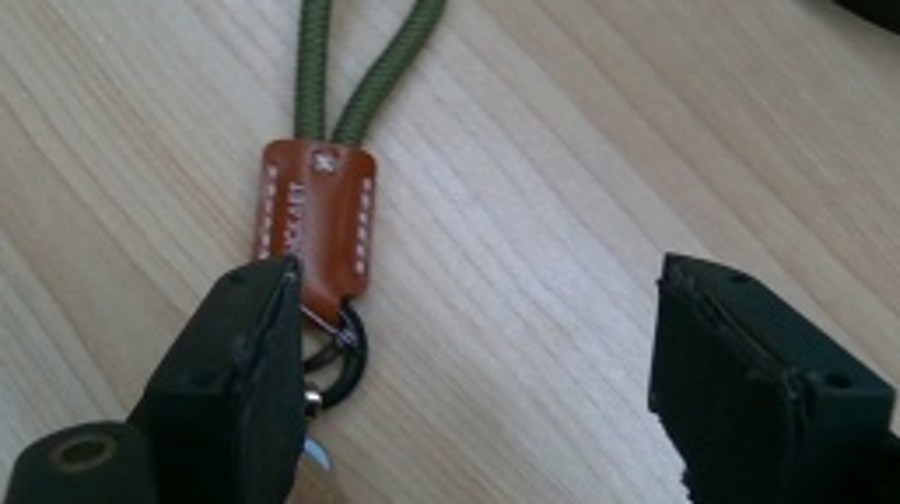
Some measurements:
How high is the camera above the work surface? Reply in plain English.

It's 170 millimeters up.

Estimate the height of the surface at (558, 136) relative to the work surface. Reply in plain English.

It's 0 millimeters up.

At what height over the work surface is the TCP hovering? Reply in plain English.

The tips are 58 millimeters up.

